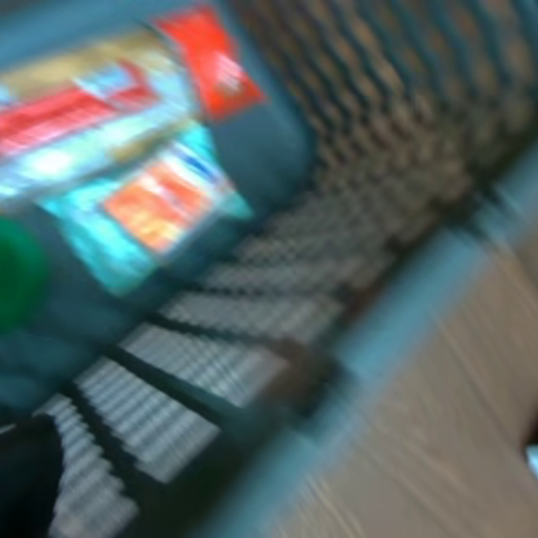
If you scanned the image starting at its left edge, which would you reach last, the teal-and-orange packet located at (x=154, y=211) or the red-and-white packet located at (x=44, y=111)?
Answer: The teal-and-orange packet.
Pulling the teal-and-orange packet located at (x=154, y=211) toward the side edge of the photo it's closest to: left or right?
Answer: Left.
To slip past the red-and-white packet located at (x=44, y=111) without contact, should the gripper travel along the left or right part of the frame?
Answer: Right.
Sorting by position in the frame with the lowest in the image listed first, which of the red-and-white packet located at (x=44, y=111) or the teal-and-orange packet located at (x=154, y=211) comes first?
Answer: The teal-and-orange packet.
